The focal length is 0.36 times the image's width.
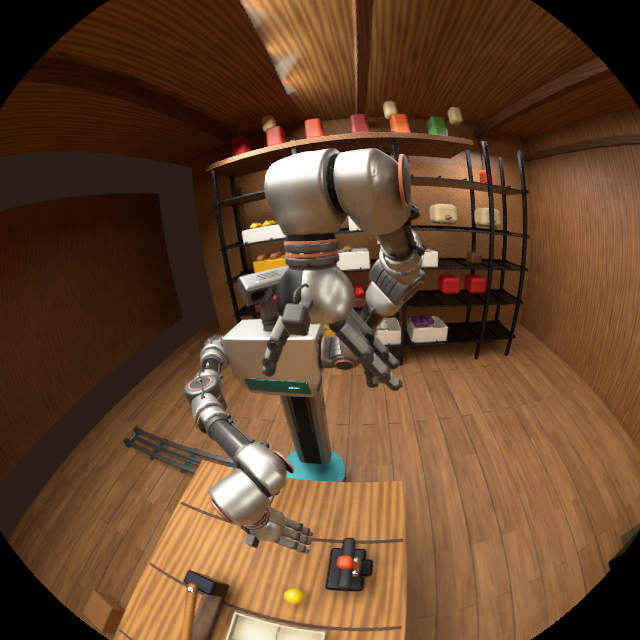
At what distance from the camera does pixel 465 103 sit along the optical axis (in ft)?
4.819

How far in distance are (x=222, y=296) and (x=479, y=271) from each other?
4.150m

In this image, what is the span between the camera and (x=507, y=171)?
216.9cm

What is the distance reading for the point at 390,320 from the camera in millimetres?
2867

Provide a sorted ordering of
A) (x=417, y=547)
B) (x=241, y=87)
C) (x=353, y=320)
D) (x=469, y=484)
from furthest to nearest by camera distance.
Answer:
(x=241, y=87) > (x=469, y=484) > (x=417, y=547) > (x=353, y=320)

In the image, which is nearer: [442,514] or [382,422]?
[442,514]

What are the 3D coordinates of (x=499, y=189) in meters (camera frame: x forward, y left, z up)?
(1.766, -2.042, 1.485)

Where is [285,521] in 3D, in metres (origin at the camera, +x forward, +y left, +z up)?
(0.321, 0.066, -0.387)

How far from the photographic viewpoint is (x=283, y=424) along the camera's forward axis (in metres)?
2.006

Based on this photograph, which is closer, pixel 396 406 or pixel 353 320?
pixel 353 320

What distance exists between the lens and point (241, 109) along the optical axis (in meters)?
1.738

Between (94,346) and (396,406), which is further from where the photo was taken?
(94,346)

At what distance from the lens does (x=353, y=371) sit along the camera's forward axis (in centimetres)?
268.3

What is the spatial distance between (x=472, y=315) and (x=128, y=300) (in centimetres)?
633.1

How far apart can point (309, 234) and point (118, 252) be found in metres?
5.118

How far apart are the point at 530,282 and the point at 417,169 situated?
2636 millimetres

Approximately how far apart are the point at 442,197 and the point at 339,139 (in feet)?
5.590

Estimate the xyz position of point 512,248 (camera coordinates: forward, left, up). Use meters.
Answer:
(2.640, -3.047, 1.132)

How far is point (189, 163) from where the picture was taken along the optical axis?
2.927 meters

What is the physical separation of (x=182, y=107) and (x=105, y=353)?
4087 mm

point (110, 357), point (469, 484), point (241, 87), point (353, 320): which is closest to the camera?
point (353, 320)

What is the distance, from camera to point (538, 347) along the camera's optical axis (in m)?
2.360

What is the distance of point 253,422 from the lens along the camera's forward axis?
2.045 m
